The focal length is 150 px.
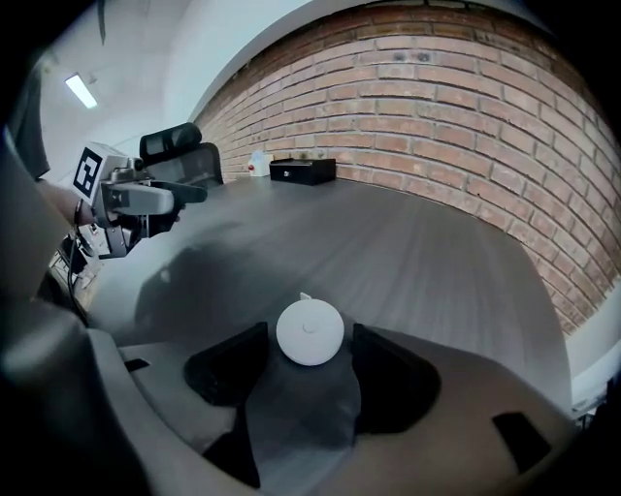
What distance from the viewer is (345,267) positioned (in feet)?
0.560

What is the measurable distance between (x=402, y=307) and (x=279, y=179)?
23.49 inches

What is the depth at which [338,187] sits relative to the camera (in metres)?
0.452

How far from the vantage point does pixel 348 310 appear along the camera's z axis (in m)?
0.127

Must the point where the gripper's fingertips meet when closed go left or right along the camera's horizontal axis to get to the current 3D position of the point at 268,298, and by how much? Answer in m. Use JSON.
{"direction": "left", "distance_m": 0.036}

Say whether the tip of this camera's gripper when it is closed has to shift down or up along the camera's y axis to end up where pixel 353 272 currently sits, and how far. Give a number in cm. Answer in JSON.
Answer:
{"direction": "up", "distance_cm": 2.7}

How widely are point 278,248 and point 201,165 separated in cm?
87.9

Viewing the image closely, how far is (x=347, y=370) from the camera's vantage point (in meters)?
0.087

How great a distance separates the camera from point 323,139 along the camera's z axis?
50.2cm

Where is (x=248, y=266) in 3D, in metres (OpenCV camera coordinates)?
(-0.079, 0.022, 0.178)

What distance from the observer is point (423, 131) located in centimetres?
29.0

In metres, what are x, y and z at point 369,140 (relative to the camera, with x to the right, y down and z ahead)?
(0.195, -0.366, 0.407)

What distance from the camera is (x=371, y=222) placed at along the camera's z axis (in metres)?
0.259

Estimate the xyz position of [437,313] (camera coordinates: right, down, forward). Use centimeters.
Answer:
(12.5, 6.3, 11.2)

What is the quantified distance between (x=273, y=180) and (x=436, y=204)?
2.006 ft

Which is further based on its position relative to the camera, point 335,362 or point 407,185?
point 407,185

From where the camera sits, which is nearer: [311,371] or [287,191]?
[311,371]

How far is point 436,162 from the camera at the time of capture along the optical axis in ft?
1.029

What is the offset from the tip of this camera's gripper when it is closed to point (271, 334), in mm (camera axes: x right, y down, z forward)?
(-22, 8, -11)

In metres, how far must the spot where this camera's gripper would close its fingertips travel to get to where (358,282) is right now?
0.076

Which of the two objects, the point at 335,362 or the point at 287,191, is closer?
the point at 335,362

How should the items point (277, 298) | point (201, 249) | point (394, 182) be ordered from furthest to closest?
point (394, 182) → point (201, 249) → point (277, 298)

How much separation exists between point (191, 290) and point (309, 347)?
15.5 cm

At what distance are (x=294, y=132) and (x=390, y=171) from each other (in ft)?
1.501

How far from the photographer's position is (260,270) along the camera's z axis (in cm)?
17.1

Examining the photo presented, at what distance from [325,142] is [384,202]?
1.216 feet

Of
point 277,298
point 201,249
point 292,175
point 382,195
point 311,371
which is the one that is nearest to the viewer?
point 311,371
